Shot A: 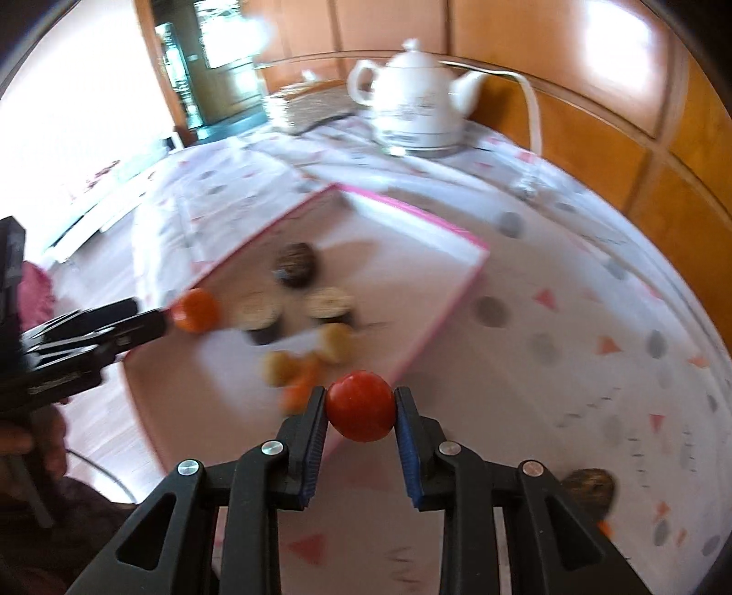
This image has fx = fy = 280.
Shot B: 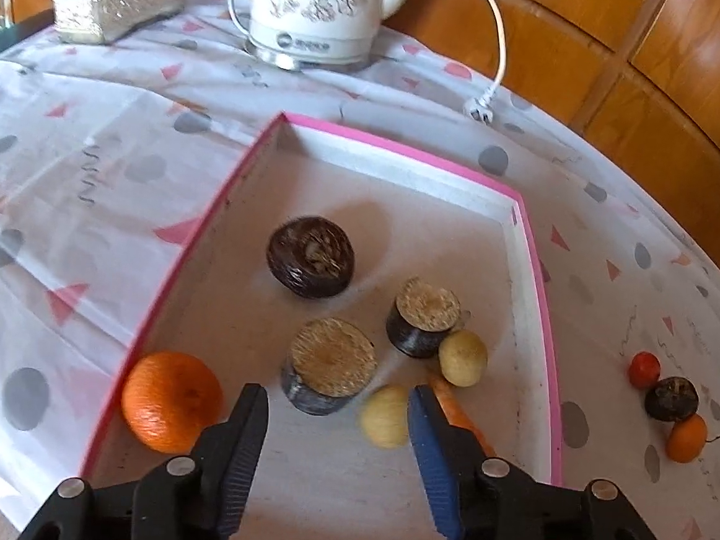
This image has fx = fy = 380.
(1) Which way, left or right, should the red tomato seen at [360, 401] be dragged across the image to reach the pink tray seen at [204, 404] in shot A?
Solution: left
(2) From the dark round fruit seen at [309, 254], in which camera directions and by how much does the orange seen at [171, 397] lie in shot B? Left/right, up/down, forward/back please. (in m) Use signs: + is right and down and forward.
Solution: (-0.042, 0.052, -0.063)
